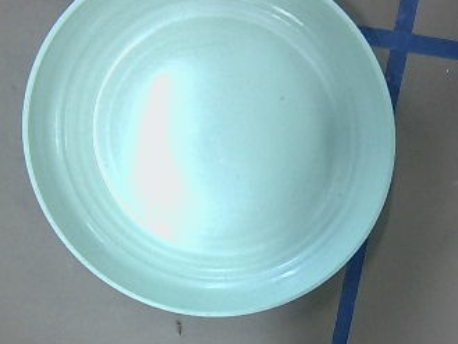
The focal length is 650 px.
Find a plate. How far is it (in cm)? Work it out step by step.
Pixel: (210, 120)
Endpoints: (22, 133), (393, 133)
Size in the image = 393 - 22 = 371 px
Real size: about 19.7 cm
Distance from the camera = focal length * real size / size in the image = 650 * 19.7 / 371 = 34.5 cm
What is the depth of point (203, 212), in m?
0.38
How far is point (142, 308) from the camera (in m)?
0.41
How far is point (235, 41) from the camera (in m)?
0.35
